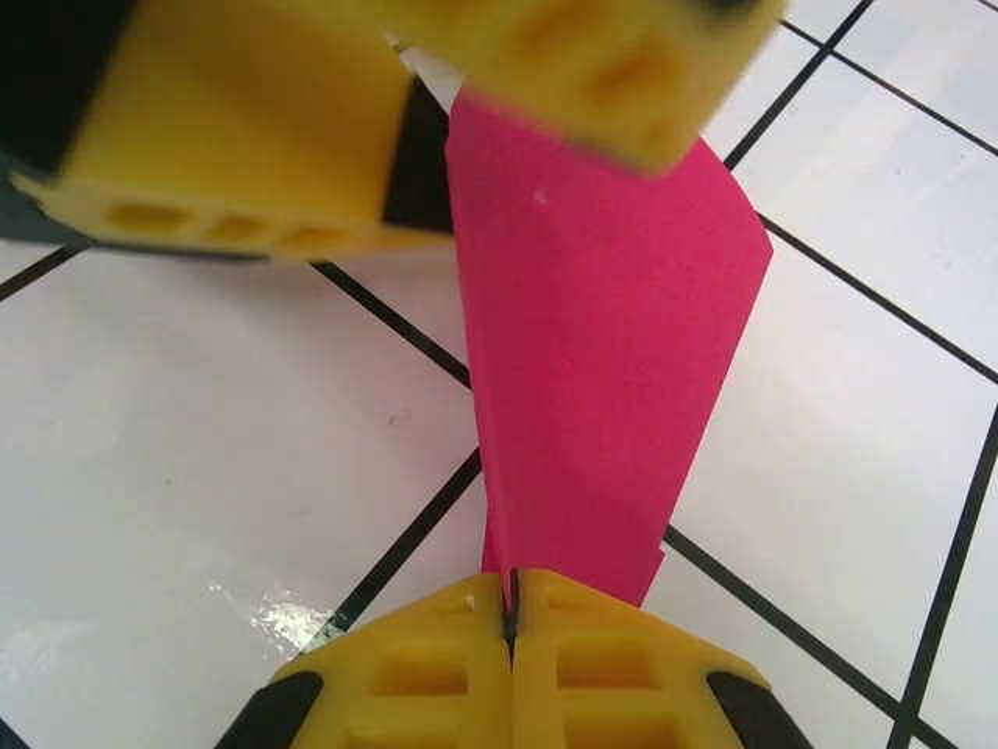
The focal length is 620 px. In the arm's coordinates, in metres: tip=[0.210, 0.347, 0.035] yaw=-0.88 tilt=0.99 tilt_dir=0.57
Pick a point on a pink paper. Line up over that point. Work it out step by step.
Pink paper: at (612, 281)
Spot straight below the gripper: (486, 632)
Error right in the picture ≈ 0.027 m
Error up in the picture ≈ 0.074 m
Picture right, in the arm's axes = (cos(yaw), sin(yaw)) = (cos(-0.88), sin(-0.88)) = (0.637, -0.771)
Picture up, in the arm's axes = (-sin(yaw), cos(yaw)) = (0.771, 0.637)
Move = error right · picture right + error up · picture up = 0.027 · (0.637, -0.771) + 0.074 · (0.771, 0.637) = (0.074, 0.026) m
Target = tip + move = (0.210, 0.347) + (0.074, 0.026) = (0.284, 0.373) m
Distance to move = √(0.074² + 0.026²) = 0.078 m
Lined up before the move (within 0.02 m)? 0.078 ≥ 0.02, so no
